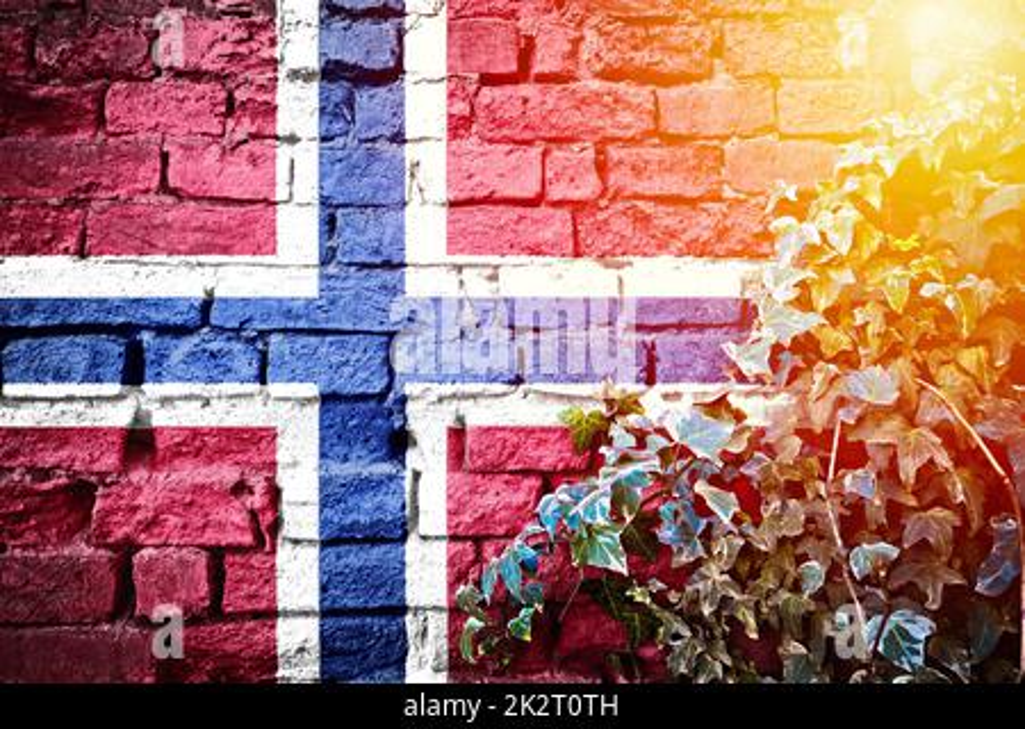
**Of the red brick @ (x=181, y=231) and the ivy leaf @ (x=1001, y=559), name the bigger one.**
It'd be the red brick.

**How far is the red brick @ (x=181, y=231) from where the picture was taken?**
About 5ft.

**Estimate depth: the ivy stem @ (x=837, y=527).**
4ft.

